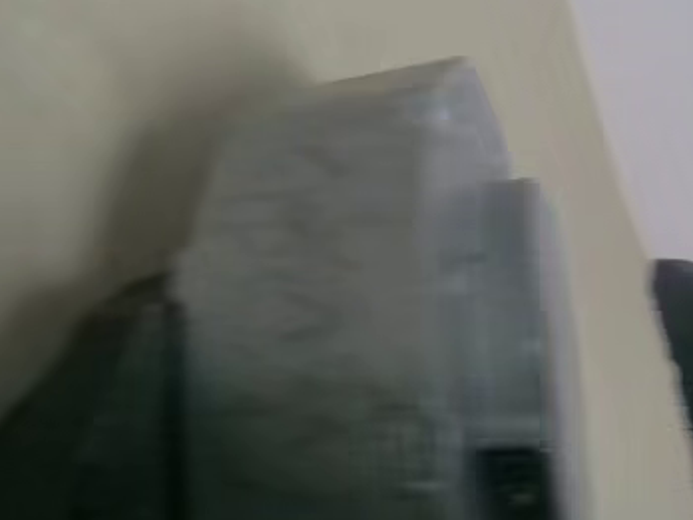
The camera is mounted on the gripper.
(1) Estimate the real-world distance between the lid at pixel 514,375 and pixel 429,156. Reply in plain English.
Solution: roughly 1.0 in
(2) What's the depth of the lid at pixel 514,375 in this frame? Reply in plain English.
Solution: Roughly 3.2 in.
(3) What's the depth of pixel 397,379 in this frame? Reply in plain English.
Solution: Roughly 3.0 in from the viewpoint.
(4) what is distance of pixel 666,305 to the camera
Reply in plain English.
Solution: Close to 3.8 in.
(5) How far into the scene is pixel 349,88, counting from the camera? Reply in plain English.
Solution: The depth is 4.1 in.
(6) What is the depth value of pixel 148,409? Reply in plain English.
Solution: Looks like 3.0 in.
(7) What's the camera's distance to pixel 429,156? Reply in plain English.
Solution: Looks like 3.4 in.
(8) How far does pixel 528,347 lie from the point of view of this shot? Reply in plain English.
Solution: Around 3.3 in.
